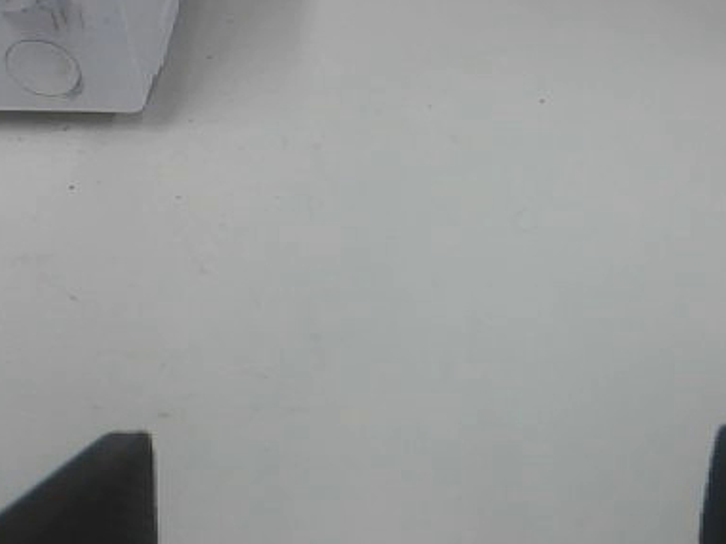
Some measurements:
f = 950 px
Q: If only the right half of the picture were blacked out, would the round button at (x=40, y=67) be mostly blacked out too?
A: No.
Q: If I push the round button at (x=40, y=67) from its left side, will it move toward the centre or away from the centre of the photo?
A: Toward the centre.
